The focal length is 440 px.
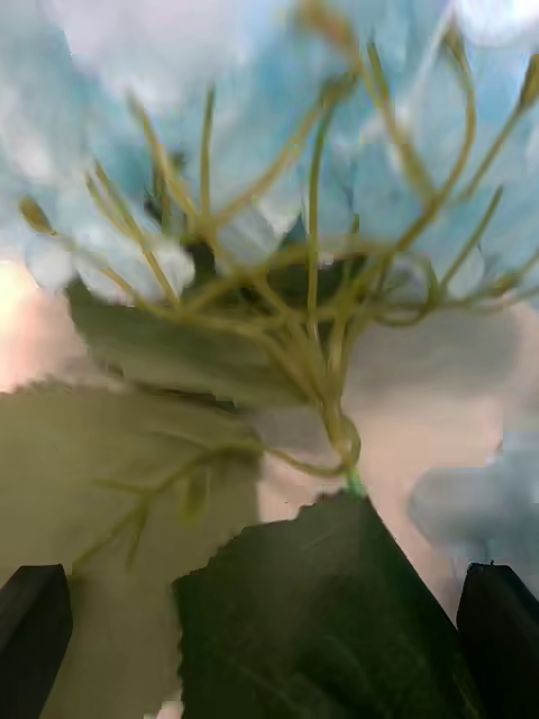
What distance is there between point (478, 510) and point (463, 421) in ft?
0.085

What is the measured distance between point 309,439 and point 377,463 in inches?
0.85

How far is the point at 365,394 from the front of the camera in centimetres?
12.9

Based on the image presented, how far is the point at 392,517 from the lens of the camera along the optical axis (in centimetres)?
12.4

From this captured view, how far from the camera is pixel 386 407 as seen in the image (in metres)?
0.129

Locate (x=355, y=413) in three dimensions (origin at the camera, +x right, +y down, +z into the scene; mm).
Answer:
(26, 16, 128)

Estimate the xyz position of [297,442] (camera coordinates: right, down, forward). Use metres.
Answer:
(0.008, 0.023, 0.122)

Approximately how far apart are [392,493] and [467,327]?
0.056 metres

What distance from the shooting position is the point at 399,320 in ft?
0.443

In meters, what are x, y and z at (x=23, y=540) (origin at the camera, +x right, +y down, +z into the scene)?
(-0.061, 0.045, 0.108)

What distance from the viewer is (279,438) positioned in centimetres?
12.0

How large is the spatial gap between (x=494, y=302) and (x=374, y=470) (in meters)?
0.066

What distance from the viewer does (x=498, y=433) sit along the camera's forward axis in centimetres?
13.2

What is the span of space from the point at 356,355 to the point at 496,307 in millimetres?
49

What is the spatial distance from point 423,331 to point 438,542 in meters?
0.061

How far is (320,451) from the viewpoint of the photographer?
0.124 meters

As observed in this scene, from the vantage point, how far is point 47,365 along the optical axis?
0.401 feet

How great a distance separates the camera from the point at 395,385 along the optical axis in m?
0.131
